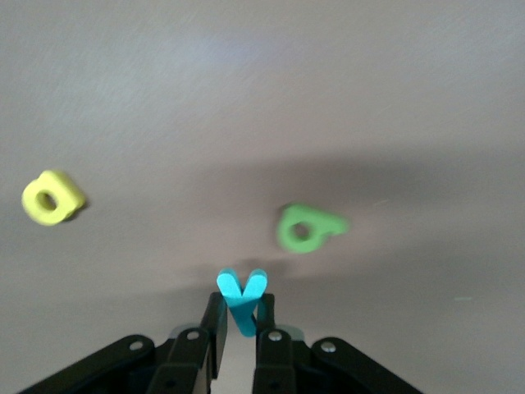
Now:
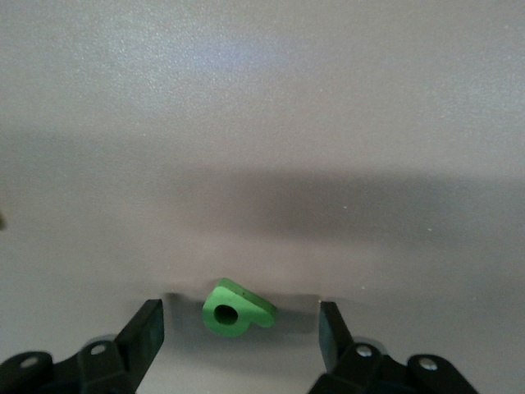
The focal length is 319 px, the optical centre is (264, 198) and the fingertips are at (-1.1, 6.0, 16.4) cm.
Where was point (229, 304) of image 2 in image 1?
[303, 220]
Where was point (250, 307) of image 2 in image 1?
[323, 219]
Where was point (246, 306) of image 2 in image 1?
[320, 219]
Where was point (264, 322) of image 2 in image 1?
[340, 228]
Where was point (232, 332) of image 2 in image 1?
[313, 246]
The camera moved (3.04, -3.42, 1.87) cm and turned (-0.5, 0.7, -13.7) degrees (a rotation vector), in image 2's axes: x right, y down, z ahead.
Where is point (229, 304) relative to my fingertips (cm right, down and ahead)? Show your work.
Same point in image 1: (303, 220)
Lens distortion: small
With the camera's turn undone = (303, 220) rotated by (0.5, -0.7, 13.7) degrees = (293, 225)
Shift in y = 225 - 304 = -79 px
Pixels from centre = 225 - 198 = 27 px
Depth = (focal length * move down - pixels from centre * move ahead) / shift = (319 * (-3.42) - 27 * 1.87) / (-79) = (-1090.98 - 50.49) / (-79) = -1141.47 / (-79) = 14.4 cm
Right of the camera = (x - centre x) * depth / focal length = (229 - 264) * 14.4 / 319 = -1.6 cm
Down from the camera = (y - centre y) * depth / focal length = (304 - 198) * 14.4 / 319 = 4.8 cm
From the fingertips = (right, down, depth) - fingertips = (-1.6, 4.8, 14.4) - (-1.1, 6.0, 16.4) = (-0.5, -1.2, -2.0) cm
Would closing now pinch that exact spot? maybe
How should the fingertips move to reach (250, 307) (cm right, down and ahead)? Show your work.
Same point in image 1: (323, 219)
Lens distortion: small
With the camera's turn undone = (323, 219) rotated by (0.5, -0.7, 13.7) degrees = (313, 229)
Shift in y = 229 - 307 = -78 px
Pixels from centre = 229 - 198 = 31 px
Depth = (focal length * move down - pixels from centre * move ahead) / shift = (319 * (-3.42) - 31 * 1.87) / (-78) = (-1090.98 - 57.97) / (-78) = -1148.95 / (-78) = 14.7 cm
Right of the camera = (x - centre x) * depth / focal length = (250 - 264) * 14.7 / 319 = -0.6 cm
Down from the camera = (y - centre y) * depth / focal length = (307 - 198) * 14.7 / 319 = 5.0 cm
From the fingertips = (right, down, depth) - fingertips = (-0.6, 5.0, 14.7) - (-1.1, 6.0, 16.4) = (0.5, -1.0, -1.7) cm
Would closing now pinch that exact spot? maybe
